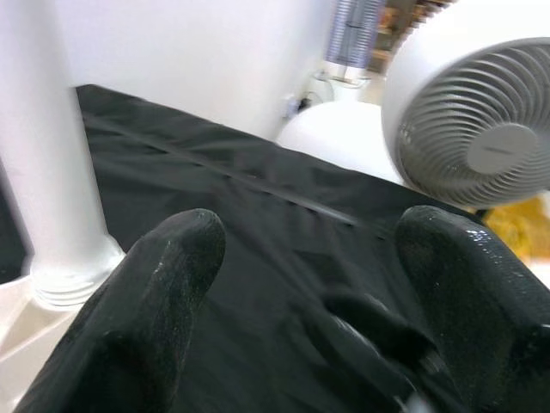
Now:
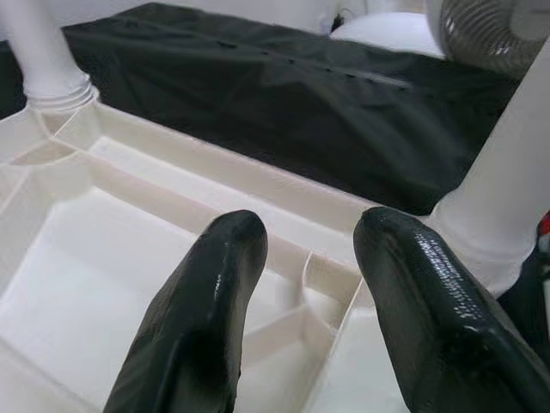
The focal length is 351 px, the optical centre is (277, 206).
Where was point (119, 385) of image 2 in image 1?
on the gripper
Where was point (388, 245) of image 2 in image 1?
on the gripper
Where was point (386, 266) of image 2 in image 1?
on the gripper
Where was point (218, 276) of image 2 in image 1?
on the gripper
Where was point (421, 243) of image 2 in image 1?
on the gripper
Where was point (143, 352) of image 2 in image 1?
on the gripper
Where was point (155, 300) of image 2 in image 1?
on the gripper
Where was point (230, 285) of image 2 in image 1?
on the gripper
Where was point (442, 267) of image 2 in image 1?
on the gripper
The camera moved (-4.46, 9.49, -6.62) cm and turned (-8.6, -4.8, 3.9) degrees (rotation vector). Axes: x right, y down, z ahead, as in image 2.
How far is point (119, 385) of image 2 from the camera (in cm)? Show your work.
Same point in image 1: it moves with the camera, so can't triangulate
Depth ≈ 5.9 cm
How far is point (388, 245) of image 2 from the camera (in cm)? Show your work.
Same point in image 1: it moves with the camera, so can't triangulate
Depth ≈ 7.5 cm
